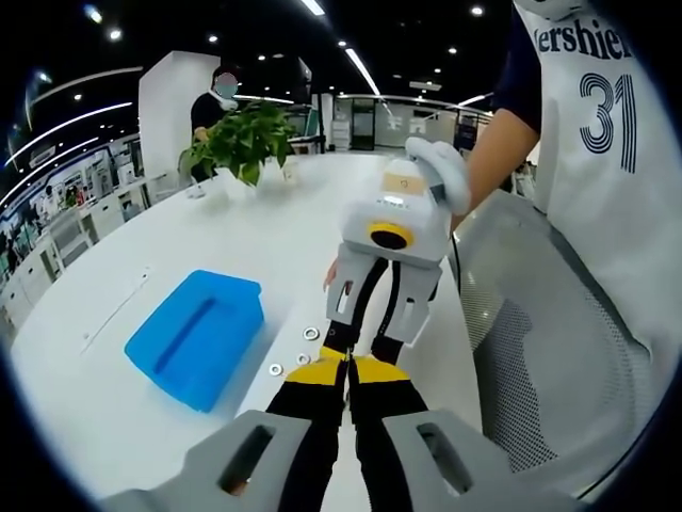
In this image, the depth of the potted plant near (242, 138) is roughly 20.5 inches.
The nearer to the camera, of the surface at (368, 223) and the surface at (522, 226), is the surface at (368, 223).
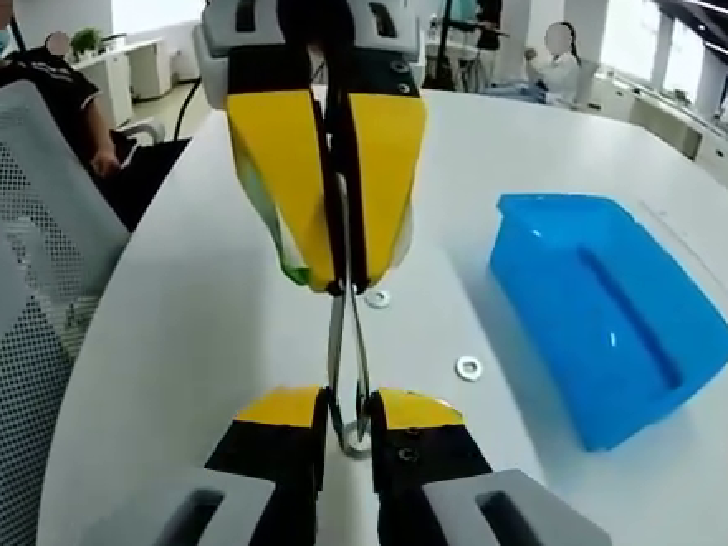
In this image, the depth of the washer near (469, 364) is roughly 7.0 inches.
The nearer to the camera, of the surface at (141, 14) and the surface at (308, 225), is the surface at (308, 225).
